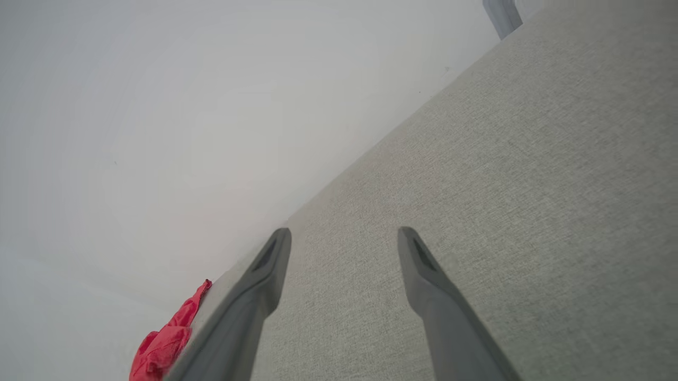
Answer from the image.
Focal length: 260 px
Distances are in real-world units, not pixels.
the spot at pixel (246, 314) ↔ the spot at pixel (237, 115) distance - 0.540 m
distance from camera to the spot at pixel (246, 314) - 0.071 m
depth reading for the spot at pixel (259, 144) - 0.577 m
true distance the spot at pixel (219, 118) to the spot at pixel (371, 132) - 0.320 m
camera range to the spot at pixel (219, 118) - 0.544 m
